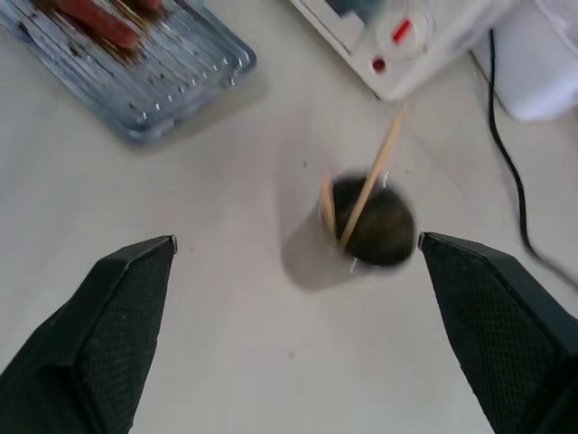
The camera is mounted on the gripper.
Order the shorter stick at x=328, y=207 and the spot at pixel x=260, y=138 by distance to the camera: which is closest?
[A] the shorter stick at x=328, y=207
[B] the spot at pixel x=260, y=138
[A] the shorter stick at x=328, y=207

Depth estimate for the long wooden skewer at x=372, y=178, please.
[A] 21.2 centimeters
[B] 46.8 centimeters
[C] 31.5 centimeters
[A] 21.2 centimeters

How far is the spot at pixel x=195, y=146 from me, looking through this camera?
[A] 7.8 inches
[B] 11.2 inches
[B] 11.2 inches

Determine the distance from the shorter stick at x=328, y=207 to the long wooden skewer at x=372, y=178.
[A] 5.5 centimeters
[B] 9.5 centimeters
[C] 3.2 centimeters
[C] 3.2 centimeters

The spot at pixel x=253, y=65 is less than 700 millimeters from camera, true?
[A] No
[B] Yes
[B] Yes

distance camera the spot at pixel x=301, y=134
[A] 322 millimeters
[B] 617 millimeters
[A] 322 millimeters

